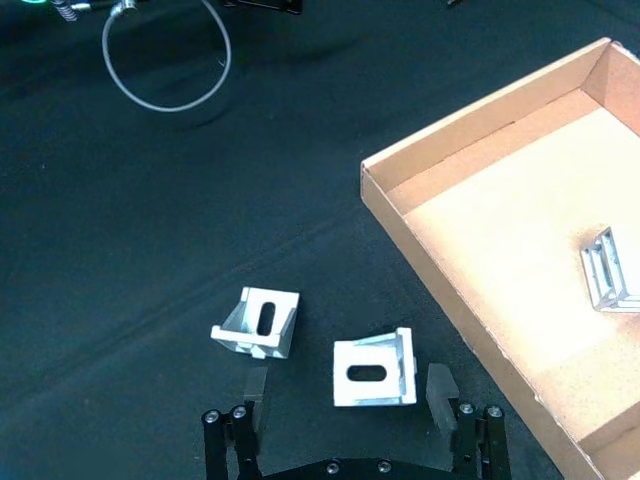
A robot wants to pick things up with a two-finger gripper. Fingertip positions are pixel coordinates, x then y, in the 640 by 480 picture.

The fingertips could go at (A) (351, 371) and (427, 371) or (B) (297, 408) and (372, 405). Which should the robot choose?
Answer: A

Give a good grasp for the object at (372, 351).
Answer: [[327, 356], [434, 384]]

